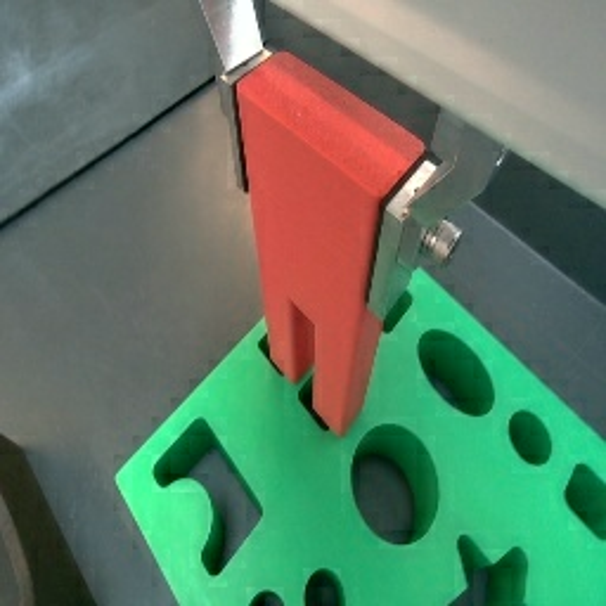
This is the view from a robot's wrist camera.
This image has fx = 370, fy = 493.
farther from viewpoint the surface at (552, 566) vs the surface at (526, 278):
The surface at (526, 278)
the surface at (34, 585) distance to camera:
185 millimetres
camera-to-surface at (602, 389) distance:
302 millimetres
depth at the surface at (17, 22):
343 millimetres
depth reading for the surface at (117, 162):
396 millimetres
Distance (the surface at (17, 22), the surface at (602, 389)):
572 millimetres
